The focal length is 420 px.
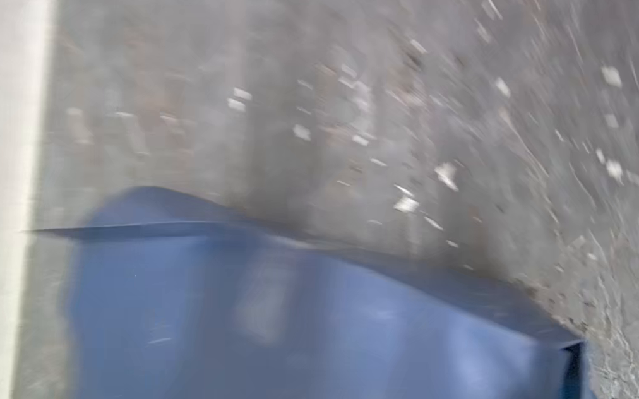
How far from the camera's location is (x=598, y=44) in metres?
0.171

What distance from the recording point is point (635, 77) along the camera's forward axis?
162mm

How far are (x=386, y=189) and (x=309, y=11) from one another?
0.111 m

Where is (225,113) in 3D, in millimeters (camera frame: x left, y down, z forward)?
(57, -50, 287)

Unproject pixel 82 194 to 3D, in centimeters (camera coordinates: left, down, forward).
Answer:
(17.8, -0.2, 36.3)

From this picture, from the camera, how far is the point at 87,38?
373 millimetres

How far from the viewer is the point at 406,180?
0.704 feet

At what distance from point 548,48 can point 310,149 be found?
0.433ft

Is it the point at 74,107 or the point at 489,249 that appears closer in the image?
the point at 489,249

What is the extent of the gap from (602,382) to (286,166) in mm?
191

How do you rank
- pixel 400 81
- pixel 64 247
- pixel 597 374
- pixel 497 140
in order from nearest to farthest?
pixel 597 374, pixel 497 140, pixel 400 81, pixel 64 247

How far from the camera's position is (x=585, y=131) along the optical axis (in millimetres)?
170

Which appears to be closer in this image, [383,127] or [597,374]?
[597,374]

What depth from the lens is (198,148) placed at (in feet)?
0.976

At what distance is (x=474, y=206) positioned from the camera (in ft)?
0.637

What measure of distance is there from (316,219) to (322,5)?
0.115 meters

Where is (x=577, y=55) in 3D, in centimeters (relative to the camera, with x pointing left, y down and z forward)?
(-11.4, -5.9, 17.5)

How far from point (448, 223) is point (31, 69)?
1.304ft

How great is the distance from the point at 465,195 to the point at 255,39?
0.533 ft

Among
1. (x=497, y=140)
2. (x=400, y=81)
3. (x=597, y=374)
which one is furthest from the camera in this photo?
(x=400, y=81)

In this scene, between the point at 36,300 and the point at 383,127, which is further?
the point at 36,300

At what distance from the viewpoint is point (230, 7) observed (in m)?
0.292

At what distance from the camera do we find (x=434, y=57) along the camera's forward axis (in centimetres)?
21.2
